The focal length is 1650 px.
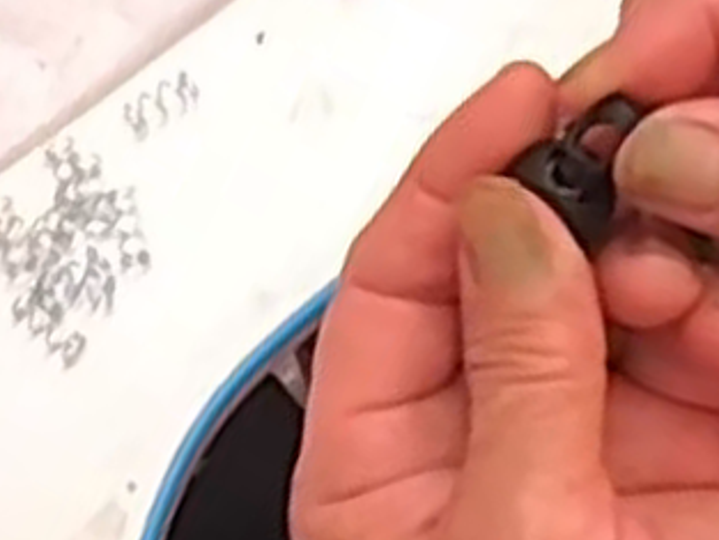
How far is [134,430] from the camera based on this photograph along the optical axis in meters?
0.324

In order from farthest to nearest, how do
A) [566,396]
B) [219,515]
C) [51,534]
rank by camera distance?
[219,515] → [51,534] → [566,396]

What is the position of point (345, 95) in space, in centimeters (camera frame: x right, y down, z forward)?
(-0.3, -3.7, 35.0)

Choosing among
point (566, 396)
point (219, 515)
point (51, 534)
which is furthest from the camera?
point (219, 515)

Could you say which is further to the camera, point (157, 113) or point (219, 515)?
point (219, 515)

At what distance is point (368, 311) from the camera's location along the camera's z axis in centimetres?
28.2

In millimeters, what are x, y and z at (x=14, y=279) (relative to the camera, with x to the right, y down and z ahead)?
(-70, 2, 330)

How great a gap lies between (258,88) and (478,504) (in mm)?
125

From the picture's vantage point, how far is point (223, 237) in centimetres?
33.7

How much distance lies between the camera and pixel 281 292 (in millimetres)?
335

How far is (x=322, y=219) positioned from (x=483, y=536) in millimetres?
105

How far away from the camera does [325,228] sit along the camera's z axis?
1.116ft

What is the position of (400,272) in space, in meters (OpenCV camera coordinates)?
(0.007, 0.000, 0.281)

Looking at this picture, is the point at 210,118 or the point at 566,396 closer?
the point at 566,396

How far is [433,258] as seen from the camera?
279 mm

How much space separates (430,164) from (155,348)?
8.1 cm

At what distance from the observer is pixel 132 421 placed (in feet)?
1.065

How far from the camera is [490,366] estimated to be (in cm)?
26.5

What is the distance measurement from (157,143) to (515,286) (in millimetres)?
104

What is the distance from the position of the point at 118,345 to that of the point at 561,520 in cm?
11.2

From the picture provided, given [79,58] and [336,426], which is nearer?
[336,426]

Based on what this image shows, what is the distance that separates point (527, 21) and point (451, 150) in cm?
9.6

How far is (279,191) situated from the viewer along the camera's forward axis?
34.3 cm
